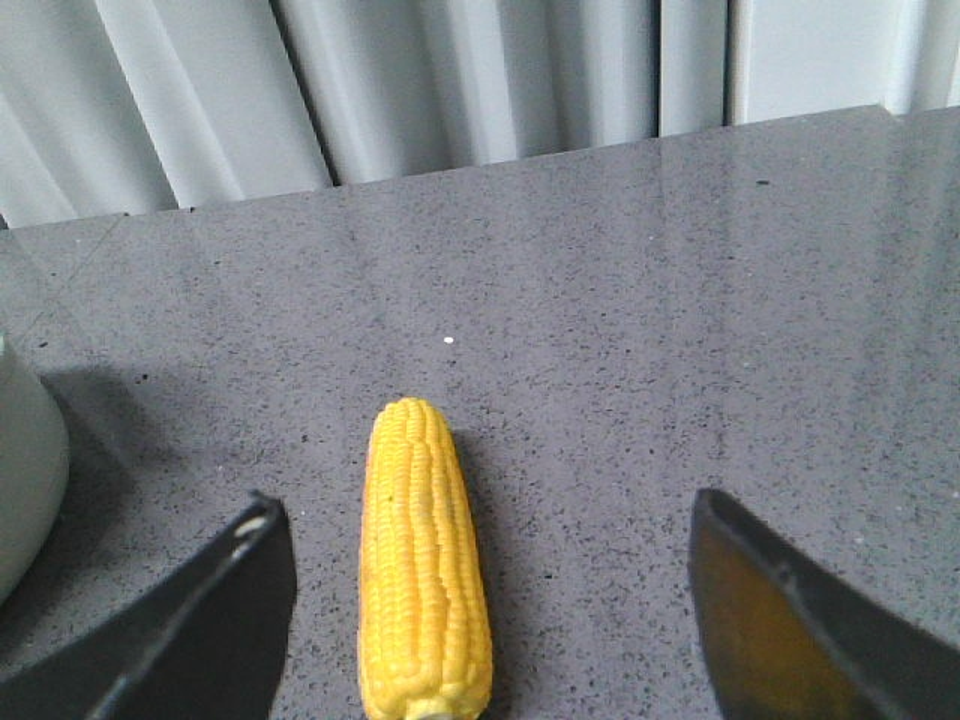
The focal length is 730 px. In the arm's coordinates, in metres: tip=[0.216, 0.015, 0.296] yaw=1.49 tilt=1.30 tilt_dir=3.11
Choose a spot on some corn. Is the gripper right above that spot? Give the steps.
Corn: at (423, 576)
Spot straight below the gripper: below the picture
Gap right in the picture ~ -0.049 m
Gap up in the picture ~ 0.095 m
Picture right, in the arm's axes = (cos(yaw), sin(yaw)) = (cos(1.49), sin(1.49)) = (0.081, 0.997)
Picture up, in the arm's axes = (-sin(yaw), cos(yaw)) = (-0.997, 0.081)
Move = gap right * picture right + gap up * picture up = -0.049 * (0.081, 0.997) + 0.095 * (-0.997, 0.081) = (-0.099, -0.041) m
New position = tip + move = (0.216, 0.015) + (-0.099, -0.041) = (0.117, -0.026) m
Distance to move = sqrt((-0.099)**2 + (-0.041)**2) = 0.107 m
Lined up (within 0.02 m)? 0.107 >= 0.02, so no
